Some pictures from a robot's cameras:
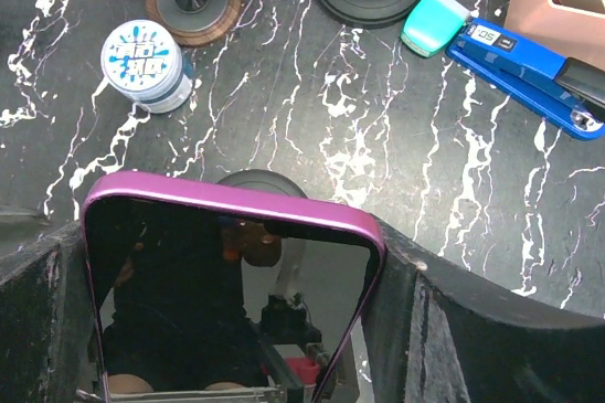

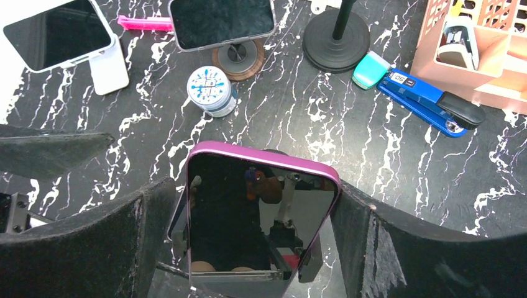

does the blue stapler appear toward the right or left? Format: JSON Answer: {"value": "right"}
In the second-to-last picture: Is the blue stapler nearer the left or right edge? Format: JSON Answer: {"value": "right"}
